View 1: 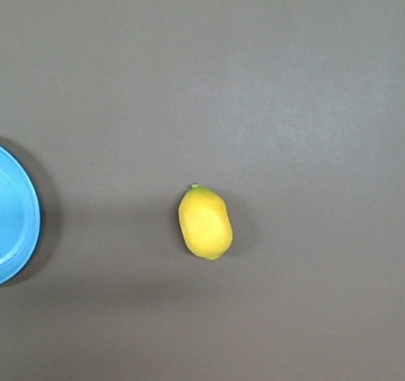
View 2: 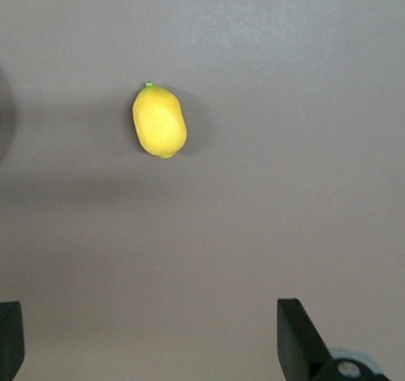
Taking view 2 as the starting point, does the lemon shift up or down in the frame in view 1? Down
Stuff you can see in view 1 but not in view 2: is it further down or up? Up
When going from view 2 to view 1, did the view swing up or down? Up
